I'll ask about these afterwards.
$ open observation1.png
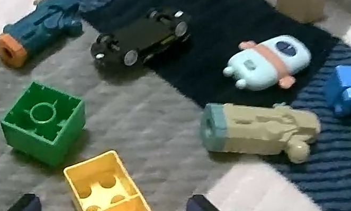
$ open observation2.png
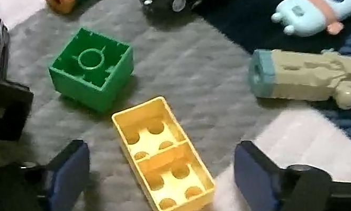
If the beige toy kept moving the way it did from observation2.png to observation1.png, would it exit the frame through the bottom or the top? the bottom
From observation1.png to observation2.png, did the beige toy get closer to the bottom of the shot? no
